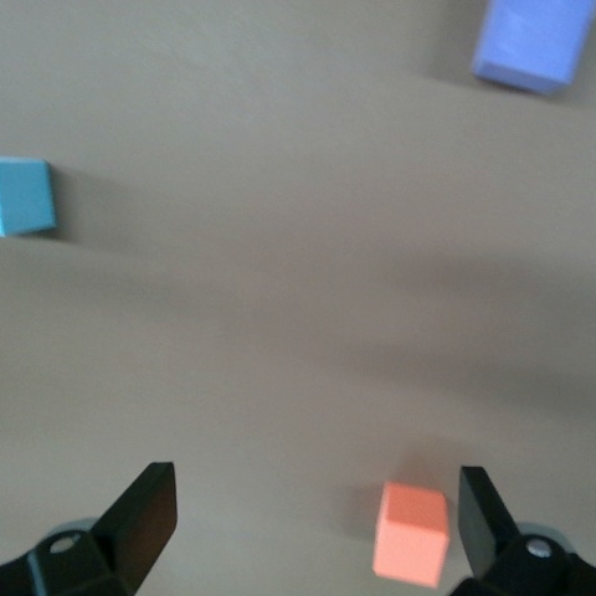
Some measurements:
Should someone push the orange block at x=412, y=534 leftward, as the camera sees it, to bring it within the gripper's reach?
Yes
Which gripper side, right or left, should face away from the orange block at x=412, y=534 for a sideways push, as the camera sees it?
Left
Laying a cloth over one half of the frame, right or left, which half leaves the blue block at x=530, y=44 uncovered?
Left
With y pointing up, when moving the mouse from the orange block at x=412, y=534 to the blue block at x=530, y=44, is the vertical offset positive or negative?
Positive
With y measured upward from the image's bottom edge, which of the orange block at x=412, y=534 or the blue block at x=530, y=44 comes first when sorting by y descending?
The blue block
